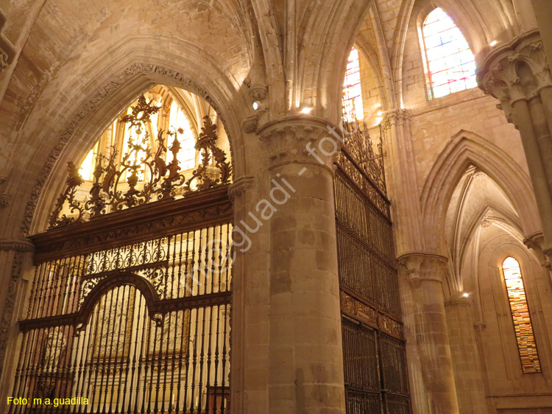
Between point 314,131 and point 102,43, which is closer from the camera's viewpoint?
point 314,131

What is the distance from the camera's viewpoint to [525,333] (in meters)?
19.8

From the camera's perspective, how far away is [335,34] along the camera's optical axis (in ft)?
27.1

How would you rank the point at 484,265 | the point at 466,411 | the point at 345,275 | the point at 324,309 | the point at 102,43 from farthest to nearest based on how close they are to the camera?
the point at 484,265 > the point at 466,411 > the point at 102,43 > the point at 345,275 > the point at 324,309

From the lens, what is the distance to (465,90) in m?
13.0

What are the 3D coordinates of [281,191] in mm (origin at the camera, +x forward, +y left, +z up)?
(7441, -77, 222)

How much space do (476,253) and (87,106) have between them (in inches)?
645

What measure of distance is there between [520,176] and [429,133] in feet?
7.59

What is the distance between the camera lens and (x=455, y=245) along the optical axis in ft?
55.9

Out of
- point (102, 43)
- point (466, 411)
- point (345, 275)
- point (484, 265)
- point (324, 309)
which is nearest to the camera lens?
point (324, 309)

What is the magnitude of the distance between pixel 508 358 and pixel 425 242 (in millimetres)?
10695

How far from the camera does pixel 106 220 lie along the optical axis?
10.0 metres

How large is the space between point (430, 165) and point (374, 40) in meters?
3.69

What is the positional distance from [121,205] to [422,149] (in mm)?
7119

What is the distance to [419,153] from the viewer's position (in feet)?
42.1

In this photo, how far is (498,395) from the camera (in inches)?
772

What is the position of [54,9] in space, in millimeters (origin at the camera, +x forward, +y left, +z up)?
(10648, 4441, 3953)

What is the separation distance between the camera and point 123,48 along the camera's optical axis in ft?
35.9

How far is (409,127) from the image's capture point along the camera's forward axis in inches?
516

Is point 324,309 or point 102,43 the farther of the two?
point 102,43

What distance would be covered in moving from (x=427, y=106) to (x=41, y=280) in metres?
9.74

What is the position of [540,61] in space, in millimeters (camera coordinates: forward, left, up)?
(6438, -3212, 1765)

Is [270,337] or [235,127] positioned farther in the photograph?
[235,127]
